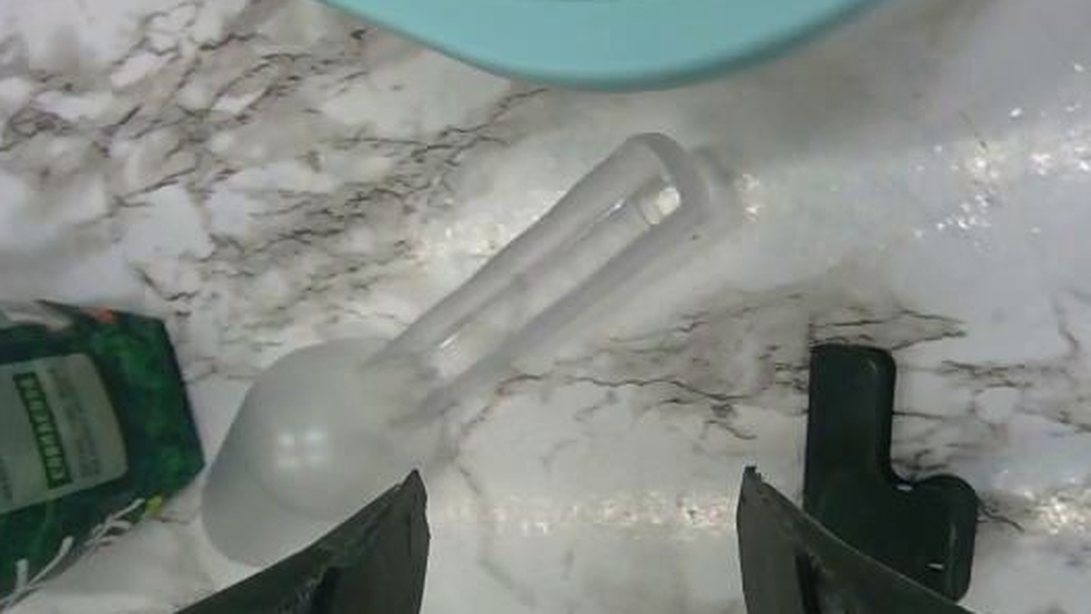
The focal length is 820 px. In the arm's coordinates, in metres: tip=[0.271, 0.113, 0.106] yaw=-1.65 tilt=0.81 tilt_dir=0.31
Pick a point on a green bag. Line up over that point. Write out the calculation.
Green bag: pixel (73, 440)
Spot straight below the gripper: (713, 421)
Offset right in the picture: about -0.208 m
Offset up in the picture: about -0.010 m
Picture right, in the arm's axes = (cos(yaw), sin(yaw)) = (cos(-1.65), sin(-1.65)) = (-0.079, -0.997)
Picture up, in the arm's axes = (-sin(yaw), cos(yaw)) = (0.997, -0.079)
Move = offset right * picture right + offset up * picture up = -0.208 * (-0.079, -0.997) + (-0.010) * (0.997, -0.079) = (0.006, 0.208) m
Target = tip + move = (0.271, 0.113) + (0.006, 0.208) = (0.277, 0.321) m
Length of the move = sqrt(0.006^2 + 0.208^2) = 0.208 m
Lined up already (within 0.02 m)? 0.208 >= 0.02, so no
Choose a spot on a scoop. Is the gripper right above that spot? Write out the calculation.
Scoop: pixel (345, 415)
Spot straight below the gripper: (713, 421)
Offset right in the picture: about -0.122 m
Offset up in the picture: about -0.003 m
Picture right, in the arm's axes = (cos(yaw), sin(yaw)) = (cos(-1.65), sin(-1.65)) = (-0.079, -0.997)
Picture up, in the arm's axes = (-sin(yaw), cos(yaw)) = (0.997, -0.079)
Move = offset right * picture right + offset up * picture up = -0.122 * (-0.079, -0.997) + (-0.003) * (0.997, -0.079) = (0.007, 0.122) m
Target = tip + move = (0.271, 0.113) + (0.007, 0.122) = (0.278, 0.235) m
Length of the move = sqrt(0.007^2 + 0.122^2) = 0.122 m
Lined up (within 0.02 m)? 0.122 >= 0.02, so no
